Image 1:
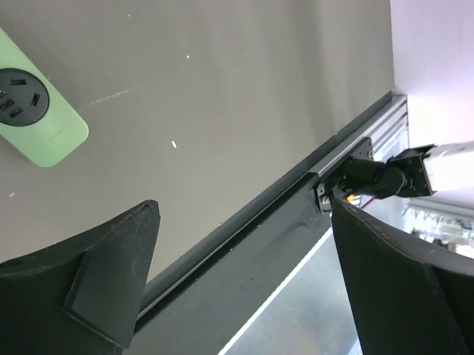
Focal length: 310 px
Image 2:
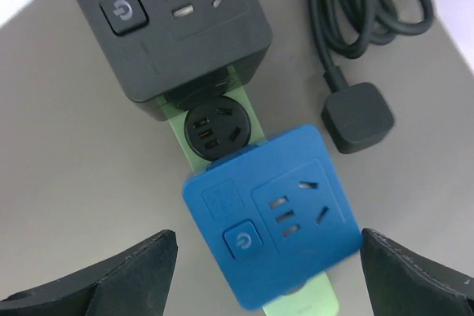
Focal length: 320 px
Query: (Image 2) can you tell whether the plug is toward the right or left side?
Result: Right.
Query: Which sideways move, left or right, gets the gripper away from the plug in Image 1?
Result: Right.
